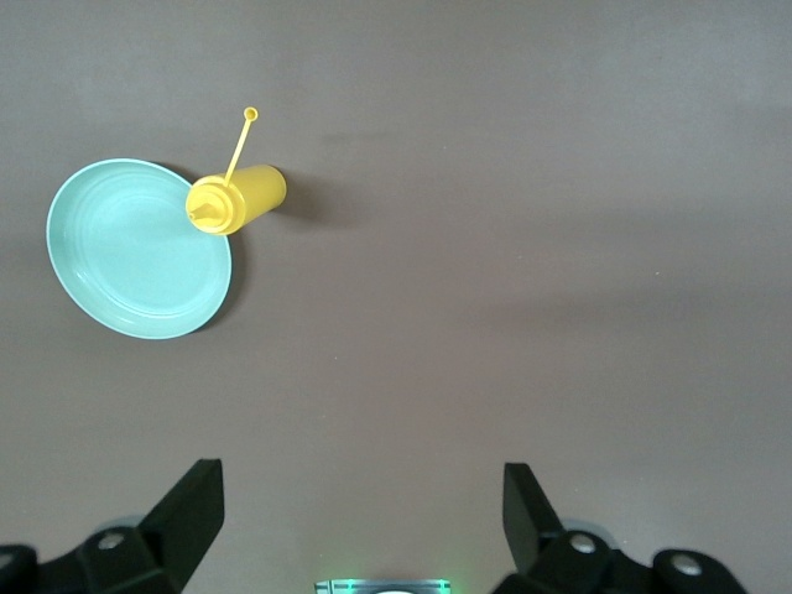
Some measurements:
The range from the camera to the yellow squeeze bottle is 0.364 m.
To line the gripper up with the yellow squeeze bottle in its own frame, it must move 0.109 m up.
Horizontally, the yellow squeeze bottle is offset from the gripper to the left.
